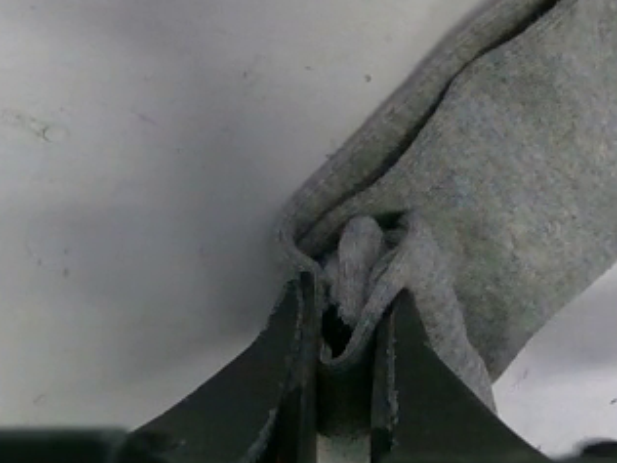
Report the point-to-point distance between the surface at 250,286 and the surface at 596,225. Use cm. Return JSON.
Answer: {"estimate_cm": 9.1}
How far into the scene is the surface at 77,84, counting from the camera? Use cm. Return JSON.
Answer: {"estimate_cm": 12.7}
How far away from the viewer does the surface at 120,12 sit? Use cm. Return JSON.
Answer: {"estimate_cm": 12.4}
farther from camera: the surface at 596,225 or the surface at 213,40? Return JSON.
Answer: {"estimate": "surface at 596,225"}
